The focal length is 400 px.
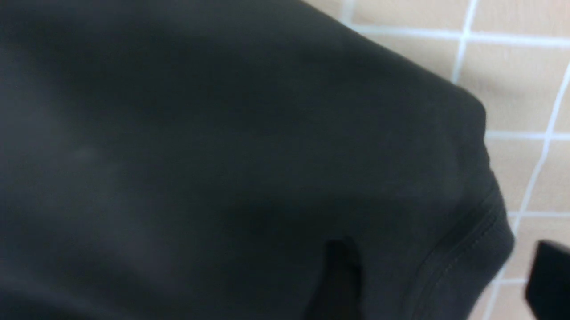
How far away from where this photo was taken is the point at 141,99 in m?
0.15

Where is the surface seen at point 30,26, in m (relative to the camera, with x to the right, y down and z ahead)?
(-0.091, -0.049, 0.140)

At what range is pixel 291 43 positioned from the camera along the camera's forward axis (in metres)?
0.15

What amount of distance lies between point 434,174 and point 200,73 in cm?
9.9

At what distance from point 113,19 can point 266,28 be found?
0.173 feet

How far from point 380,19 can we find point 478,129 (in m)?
0.06

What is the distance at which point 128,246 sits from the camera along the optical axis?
0.525ft

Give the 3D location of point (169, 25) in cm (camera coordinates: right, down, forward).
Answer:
(-4.3, -4.9, 14.1)

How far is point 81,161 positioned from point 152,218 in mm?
33

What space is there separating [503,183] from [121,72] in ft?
0.54

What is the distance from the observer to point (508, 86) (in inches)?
6.44

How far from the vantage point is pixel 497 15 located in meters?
0.15

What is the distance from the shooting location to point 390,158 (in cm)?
15.9

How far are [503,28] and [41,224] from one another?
19.2 centimetres

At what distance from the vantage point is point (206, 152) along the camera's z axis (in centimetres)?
15.4

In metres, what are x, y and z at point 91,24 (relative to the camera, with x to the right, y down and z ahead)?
(-0.070, -0.050, 0.141)

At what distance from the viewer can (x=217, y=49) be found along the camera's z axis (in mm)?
146

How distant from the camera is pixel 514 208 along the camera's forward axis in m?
0.19
